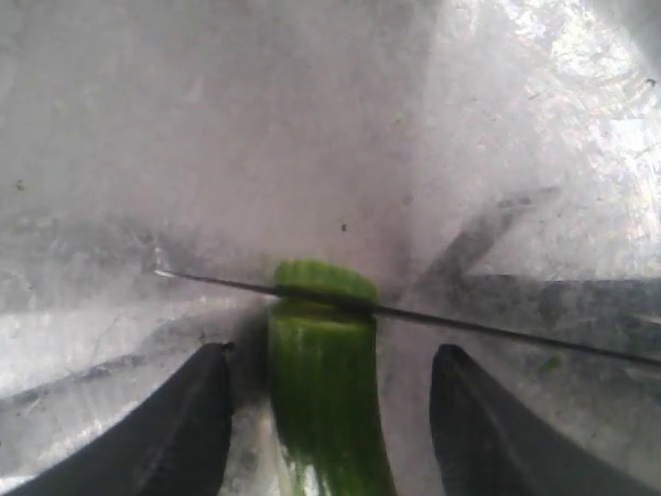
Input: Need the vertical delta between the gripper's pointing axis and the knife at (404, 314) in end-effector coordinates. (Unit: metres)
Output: 0.003 m up
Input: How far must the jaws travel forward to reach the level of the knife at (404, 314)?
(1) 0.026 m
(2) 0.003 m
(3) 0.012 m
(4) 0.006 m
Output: (1)
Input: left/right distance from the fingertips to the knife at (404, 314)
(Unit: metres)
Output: 0.020 m to the right
